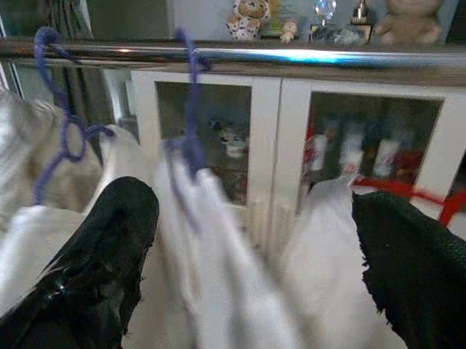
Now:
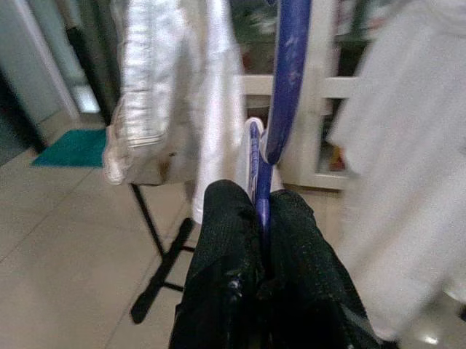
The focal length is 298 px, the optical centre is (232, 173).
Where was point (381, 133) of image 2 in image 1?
out of view
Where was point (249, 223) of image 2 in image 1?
on the gripper
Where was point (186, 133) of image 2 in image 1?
out of view
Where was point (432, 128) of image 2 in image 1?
out of view
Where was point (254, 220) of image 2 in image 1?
on the gripper
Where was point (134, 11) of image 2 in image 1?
out of view
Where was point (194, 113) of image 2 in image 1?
out of view
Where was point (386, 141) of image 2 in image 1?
out of view
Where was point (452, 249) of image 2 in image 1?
out of view
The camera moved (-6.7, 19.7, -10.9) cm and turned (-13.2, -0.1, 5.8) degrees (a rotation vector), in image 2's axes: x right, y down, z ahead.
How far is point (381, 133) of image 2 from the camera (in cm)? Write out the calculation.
Match in image 1: out of view, so can't triangulate
Depth by eye ≈ 46.2 cm
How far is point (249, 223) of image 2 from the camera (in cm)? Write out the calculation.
Match in image 1: it moves with the camera, so can't triangulate
Depth by eye ≈ 7.0 cm
